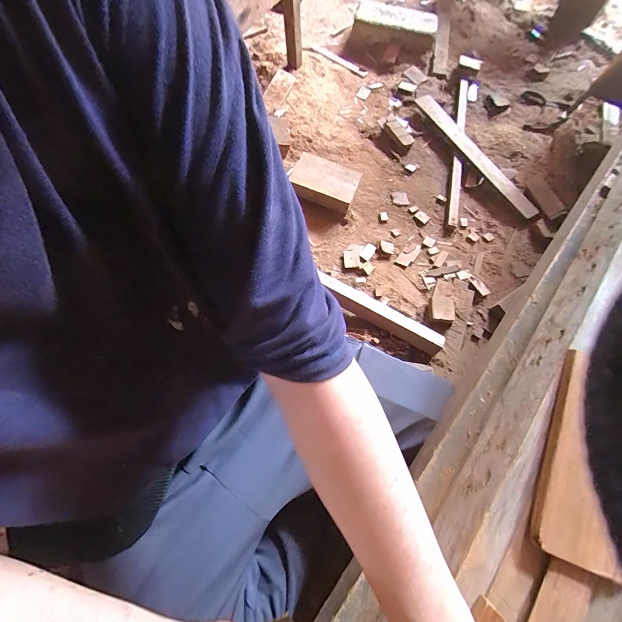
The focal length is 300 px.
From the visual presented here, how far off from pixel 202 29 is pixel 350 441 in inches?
10.53

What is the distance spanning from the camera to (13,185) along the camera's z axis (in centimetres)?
13.8

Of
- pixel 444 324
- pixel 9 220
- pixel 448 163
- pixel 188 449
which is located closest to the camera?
pixel 9 220

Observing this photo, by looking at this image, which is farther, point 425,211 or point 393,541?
point 425,211

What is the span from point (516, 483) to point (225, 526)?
1.172ft

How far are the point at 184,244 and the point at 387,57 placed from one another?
4.315ft

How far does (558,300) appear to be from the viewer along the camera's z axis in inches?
16.03

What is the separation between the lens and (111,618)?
23.5 centimetres

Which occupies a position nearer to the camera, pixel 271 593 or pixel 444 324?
pixel 271 593

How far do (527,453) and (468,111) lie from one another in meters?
1.04

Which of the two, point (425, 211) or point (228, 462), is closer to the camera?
point (228, 462)

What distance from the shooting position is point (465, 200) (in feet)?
2.76

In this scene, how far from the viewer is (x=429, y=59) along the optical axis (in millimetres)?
1044

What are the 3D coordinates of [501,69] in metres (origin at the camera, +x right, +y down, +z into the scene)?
(0.679, -0.861, 1.083)

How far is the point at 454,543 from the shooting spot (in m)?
0.30

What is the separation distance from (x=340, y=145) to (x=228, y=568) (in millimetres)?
989

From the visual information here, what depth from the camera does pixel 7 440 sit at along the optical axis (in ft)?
0.67

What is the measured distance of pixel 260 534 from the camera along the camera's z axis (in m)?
0.42

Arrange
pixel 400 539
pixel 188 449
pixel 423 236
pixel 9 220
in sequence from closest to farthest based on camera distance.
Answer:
pixel 9 220 < pixel 400 539 < pixel 188 449 < pixel 423 236

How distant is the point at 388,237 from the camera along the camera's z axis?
32.22 inches

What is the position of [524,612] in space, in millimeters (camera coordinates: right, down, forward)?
(203, 288, 290)

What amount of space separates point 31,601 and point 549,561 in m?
0.46

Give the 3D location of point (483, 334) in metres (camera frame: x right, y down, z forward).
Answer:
(0.396, 0.053, 0.700)
